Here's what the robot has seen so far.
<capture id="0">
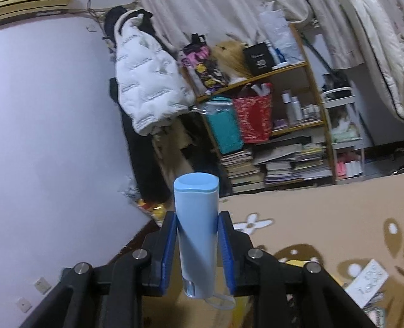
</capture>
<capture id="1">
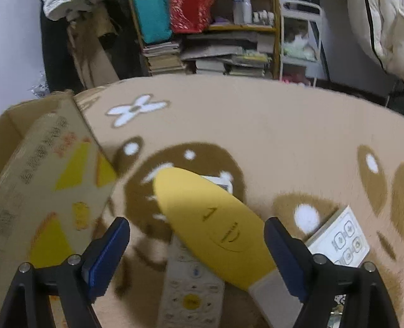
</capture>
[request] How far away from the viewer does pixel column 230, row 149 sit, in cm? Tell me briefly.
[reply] Close to 20.8 cm.
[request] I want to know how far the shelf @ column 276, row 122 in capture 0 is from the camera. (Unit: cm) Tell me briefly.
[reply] The camera is 111.6 cm from the shelf @ column 276, row 122 in capture 0.
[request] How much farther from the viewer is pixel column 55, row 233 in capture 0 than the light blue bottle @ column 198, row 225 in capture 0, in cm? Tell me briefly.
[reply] 72.6 cm.
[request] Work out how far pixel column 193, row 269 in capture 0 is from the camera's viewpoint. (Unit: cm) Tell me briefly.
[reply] Approximately 11.9 cm.
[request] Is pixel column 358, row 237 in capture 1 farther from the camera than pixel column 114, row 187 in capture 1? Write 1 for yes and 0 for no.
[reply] 0
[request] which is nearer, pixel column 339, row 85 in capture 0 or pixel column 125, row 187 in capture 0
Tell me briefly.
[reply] Pixel column 339, row 85 in capture 0 is closer to the camera.
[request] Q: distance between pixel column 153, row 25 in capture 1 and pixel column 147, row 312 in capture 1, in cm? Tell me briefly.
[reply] Best guess: 99.9 cm.
